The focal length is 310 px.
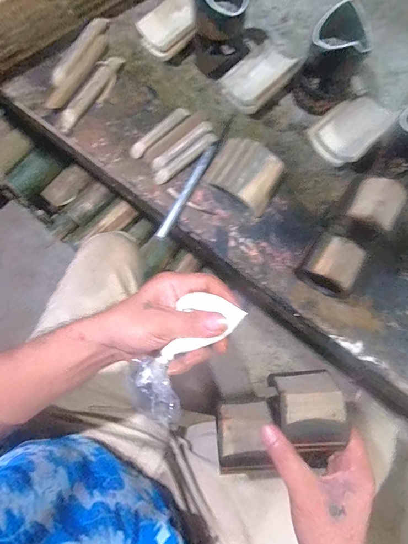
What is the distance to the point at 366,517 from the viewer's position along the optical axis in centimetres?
25.9

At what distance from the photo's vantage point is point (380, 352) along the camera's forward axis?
0.431m

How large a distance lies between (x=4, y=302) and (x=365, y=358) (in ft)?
3.654

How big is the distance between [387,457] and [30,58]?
0.862 meters

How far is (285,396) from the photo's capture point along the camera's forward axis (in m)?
0.301

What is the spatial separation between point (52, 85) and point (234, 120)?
0.304 meters

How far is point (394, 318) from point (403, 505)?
0.710 meters

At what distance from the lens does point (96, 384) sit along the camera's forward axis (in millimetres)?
454

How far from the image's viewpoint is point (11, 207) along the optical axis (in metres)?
1.003

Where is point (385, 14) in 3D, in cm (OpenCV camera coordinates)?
(33.1, -46.8, 56.7)

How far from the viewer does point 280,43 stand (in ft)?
1.752

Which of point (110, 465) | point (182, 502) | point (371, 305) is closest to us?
point (110, 465)

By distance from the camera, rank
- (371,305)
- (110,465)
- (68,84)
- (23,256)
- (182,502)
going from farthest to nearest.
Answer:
(23,256) > (68,84) > (371,305) > (182,502) > (110,465)

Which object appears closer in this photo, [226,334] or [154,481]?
[226,334]

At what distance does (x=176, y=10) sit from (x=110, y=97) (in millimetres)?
196

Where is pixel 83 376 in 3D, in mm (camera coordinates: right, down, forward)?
(-123, 107, 319)

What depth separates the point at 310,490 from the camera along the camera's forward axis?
26.7cm

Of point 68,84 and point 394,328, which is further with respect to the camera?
point 68,84

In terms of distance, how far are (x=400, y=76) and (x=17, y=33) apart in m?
0.634

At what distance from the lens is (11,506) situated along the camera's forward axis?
0.221m

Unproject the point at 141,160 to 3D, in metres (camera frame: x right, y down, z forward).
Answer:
(-0.097, -0.174, 0.485)

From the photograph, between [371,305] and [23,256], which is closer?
[371,305]

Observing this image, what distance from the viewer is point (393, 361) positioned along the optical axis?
1.406ft
